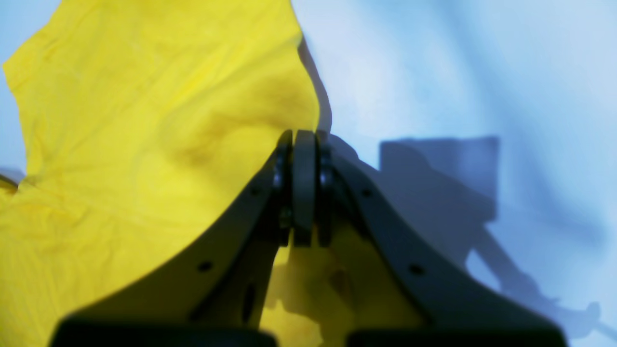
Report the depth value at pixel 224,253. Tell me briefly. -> Somewhere near 2.4 inches.
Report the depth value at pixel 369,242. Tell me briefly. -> Somewhere near 2.7 inches.
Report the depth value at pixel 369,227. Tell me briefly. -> Somewhere near 2.7 inches.
